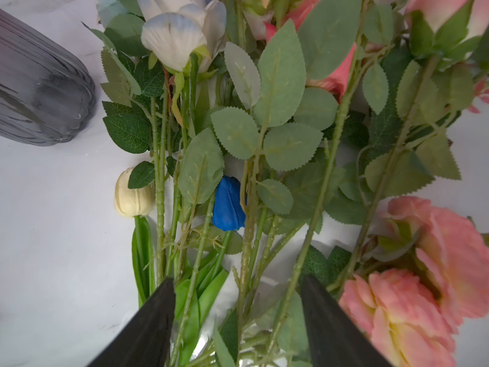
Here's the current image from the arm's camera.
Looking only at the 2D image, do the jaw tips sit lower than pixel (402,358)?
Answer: Nope.
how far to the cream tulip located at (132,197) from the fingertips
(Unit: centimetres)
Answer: 12.8cm, roughly.
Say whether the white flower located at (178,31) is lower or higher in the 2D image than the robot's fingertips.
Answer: In the 2D image, the white flower located at (178,31) appears higher than the robot's fingertips.
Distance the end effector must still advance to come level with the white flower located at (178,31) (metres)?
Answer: 0.096m or so.
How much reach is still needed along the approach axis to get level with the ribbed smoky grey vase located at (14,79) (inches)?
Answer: Approximately 4.5in.
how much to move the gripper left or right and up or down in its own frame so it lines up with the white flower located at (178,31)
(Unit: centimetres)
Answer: The gripper should go 3.9cm left and 10.6cm up.
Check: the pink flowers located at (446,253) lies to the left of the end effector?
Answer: nope
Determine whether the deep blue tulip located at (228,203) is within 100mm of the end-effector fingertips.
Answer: yep
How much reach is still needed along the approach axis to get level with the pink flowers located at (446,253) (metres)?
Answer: Around 0.023m forward.
